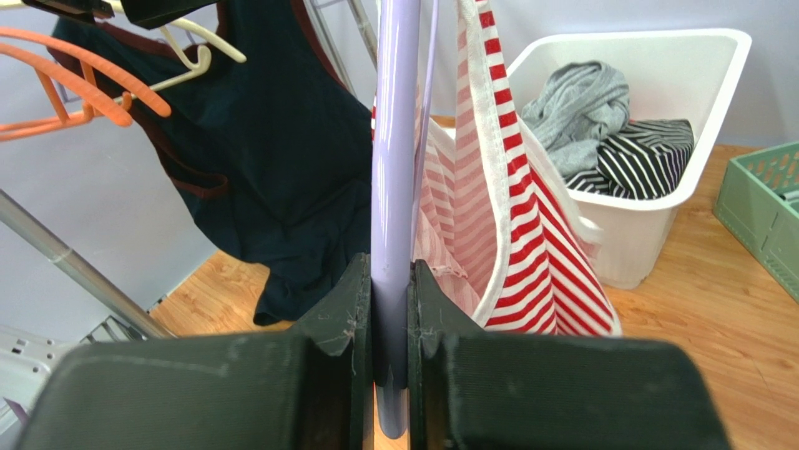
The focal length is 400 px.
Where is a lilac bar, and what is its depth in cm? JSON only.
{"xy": [397, 47], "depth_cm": 10.4}
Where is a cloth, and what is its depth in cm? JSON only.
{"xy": [578, 111], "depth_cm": 49.8}
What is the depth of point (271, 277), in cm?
66.6
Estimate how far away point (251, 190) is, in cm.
65.7
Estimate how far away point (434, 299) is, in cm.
10.3
